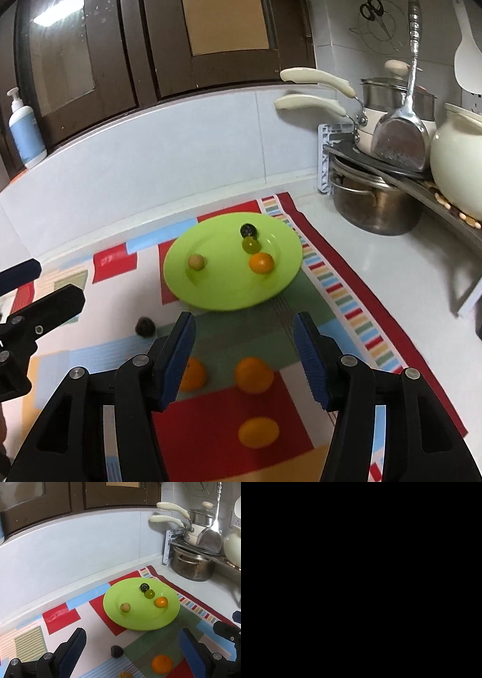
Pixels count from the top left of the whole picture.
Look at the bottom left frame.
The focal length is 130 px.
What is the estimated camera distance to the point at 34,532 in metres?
0.264

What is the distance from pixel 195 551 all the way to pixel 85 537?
0.373 metres

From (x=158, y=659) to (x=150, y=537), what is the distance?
0.436 metres

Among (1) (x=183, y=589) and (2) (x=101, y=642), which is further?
(1) (x=183, y=589)

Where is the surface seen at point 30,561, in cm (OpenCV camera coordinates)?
(-23.8, -5.5, 28.8)

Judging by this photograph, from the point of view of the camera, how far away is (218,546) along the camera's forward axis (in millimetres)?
365

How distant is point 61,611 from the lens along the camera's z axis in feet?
1.182

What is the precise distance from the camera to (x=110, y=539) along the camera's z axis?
1.334 ft

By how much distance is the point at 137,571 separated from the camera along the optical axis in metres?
0.499

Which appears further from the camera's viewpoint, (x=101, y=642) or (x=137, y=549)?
(x=137, y=549)

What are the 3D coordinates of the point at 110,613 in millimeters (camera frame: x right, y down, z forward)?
(-27, 87, 333)

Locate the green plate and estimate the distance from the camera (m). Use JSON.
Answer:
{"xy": [134, 620], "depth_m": 0.324}

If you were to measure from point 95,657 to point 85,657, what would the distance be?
2.3 cm

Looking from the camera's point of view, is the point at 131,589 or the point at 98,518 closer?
the point at 98,518

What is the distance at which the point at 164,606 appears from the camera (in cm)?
34.7

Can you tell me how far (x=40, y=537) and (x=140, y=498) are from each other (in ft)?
1.317

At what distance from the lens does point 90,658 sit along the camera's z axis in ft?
0.806

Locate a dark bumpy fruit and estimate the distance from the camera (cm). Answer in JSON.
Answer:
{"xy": [116, 651], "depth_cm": 24.0}

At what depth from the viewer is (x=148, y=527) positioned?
1.538 ft

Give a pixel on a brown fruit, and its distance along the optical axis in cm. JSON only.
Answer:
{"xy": [125, 677], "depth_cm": 19.0}
